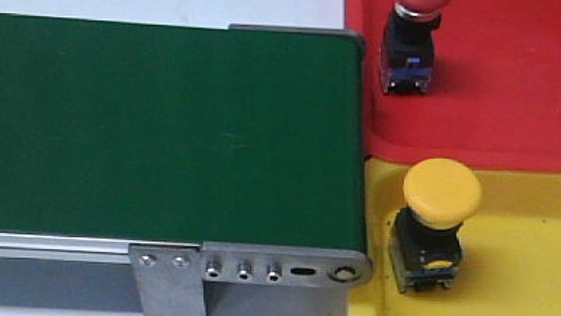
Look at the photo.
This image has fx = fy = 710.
which way must the yellow button at 441,188 travel sideways to end up centred in the photo?
Answer: left
Is the yellow button at 441,188 narrow enough relative to a 2 cm gripper opening? Reply YES or NO.
Answer: NO
